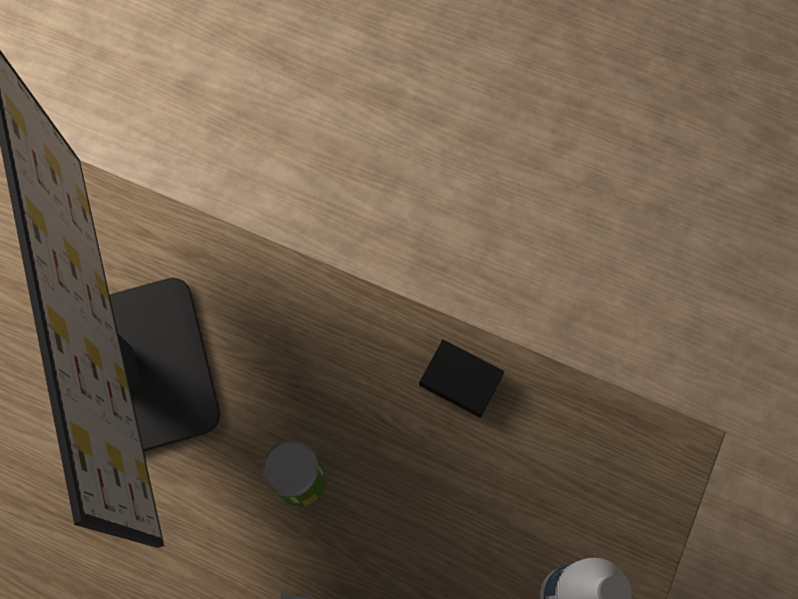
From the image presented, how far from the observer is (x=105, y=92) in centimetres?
221.3

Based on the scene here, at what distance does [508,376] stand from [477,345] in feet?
0.190

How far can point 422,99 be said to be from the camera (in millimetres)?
2200

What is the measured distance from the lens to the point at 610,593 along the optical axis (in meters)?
1.007

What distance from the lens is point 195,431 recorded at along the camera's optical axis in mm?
1351

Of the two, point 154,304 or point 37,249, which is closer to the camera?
point 37,249

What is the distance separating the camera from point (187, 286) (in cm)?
140.9

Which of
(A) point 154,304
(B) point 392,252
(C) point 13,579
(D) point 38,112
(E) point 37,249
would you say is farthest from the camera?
(B) point 392,252

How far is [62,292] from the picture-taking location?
1.046 metres

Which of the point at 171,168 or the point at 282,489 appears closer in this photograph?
the point at 282,489

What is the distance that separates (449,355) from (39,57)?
135.0 centimetres

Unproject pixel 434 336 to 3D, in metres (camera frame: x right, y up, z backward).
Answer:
(0.047, -0.050, -1.394)

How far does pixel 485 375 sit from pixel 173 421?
0.409m

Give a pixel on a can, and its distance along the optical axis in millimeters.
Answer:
[293, 472], 1222 millimeters

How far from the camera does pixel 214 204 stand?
7.008 ft

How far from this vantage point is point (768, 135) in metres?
2.167

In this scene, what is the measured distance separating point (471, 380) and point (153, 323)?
0.430m

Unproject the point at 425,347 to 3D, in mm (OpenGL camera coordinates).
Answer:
(35, -64, -1390)
